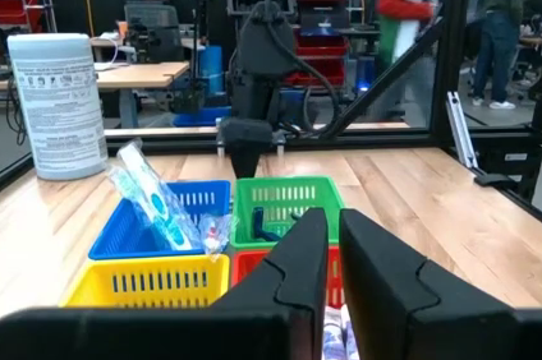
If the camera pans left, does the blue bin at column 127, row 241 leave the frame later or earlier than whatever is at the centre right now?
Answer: Later.
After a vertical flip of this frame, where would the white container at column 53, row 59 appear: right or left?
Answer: Left.
